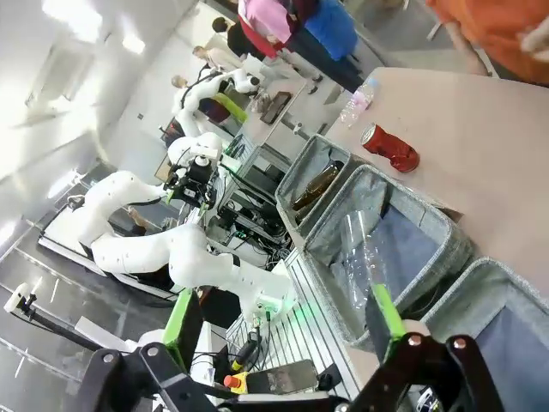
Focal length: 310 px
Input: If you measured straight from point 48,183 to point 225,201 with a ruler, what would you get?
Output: roughly 264 centimeters
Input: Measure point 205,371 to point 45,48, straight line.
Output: roughly 254 centimeters
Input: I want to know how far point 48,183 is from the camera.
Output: roughly 315 centimeters
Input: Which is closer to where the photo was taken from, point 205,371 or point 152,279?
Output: point 205,371
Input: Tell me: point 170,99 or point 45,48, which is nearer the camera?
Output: point 45,48
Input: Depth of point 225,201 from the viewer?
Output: roughly 225 centimeters
